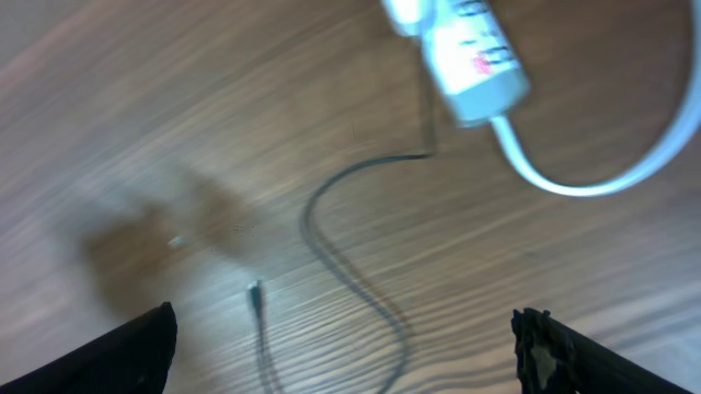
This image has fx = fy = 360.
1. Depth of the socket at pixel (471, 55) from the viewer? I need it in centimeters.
About 32.9 cm
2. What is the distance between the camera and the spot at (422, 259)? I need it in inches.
About 13.9 in
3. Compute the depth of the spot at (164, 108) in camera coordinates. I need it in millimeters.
About 449 mm
